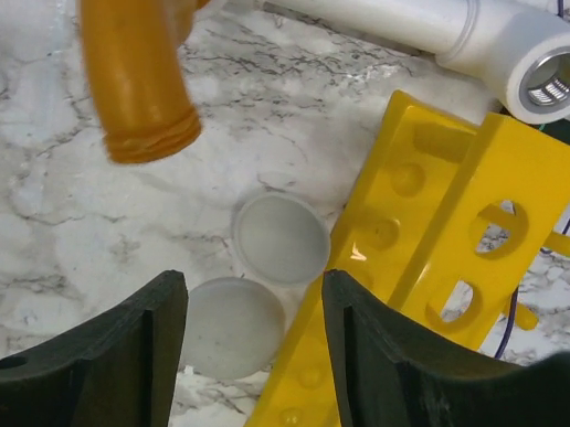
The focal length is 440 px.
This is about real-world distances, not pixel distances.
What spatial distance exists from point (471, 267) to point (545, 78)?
0.090 metres

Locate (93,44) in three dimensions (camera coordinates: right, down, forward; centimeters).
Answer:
(-3.5, -3.0, 7.7)

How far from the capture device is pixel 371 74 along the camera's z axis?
22.0 centimetres

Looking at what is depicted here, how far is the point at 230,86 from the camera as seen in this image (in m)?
0.212

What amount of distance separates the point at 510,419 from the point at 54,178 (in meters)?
0.224

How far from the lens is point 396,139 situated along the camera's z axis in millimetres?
217

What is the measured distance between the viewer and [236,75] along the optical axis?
0.693 feet

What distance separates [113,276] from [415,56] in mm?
196

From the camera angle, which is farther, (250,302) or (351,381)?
(250,302)

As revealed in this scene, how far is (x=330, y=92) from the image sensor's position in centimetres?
22.0

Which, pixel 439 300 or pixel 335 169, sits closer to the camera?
pixel 439 300

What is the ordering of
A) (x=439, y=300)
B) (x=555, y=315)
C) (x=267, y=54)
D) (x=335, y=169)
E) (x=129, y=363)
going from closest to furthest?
1. (x=129, y=363)
2. (x=439, y=300)
3. (x=267, y=54)
4. (x=335, y=169)
5. (x=555, y=315)

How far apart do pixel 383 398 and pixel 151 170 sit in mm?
175

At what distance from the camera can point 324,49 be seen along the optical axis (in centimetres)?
21.3

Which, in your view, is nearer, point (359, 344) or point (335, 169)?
point (359, 344)

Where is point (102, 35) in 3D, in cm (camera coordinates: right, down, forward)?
(-3.3, -3.2, 7.7)

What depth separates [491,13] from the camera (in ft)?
0.608

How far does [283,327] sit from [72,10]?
0.637 ft

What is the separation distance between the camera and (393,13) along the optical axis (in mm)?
188

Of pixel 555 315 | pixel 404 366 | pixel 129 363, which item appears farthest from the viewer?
pixel 555 315

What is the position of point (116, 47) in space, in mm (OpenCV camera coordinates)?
(-30, -30, 77)

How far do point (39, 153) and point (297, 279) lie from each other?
146 mm

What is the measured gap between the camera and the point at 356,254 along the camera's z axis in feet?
0.761
